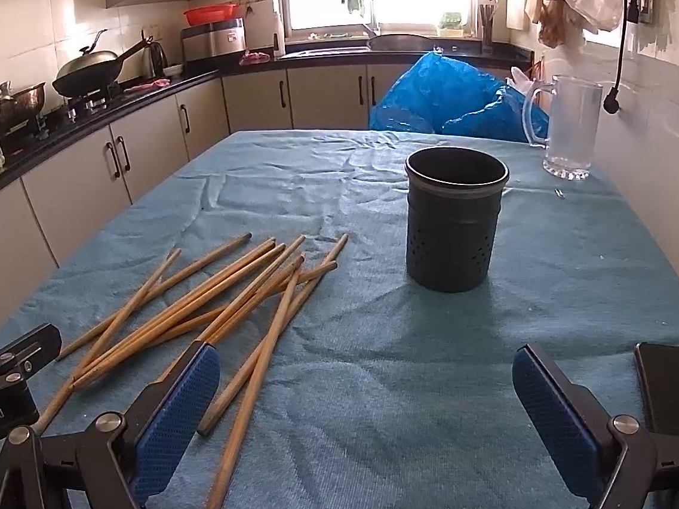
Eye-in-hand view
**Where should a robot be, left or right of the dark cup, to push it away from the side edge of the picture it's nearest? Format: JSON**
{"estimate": "right"}

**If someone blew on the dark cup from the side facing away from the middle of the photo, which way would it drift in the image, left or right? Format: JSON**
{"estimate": "left"}

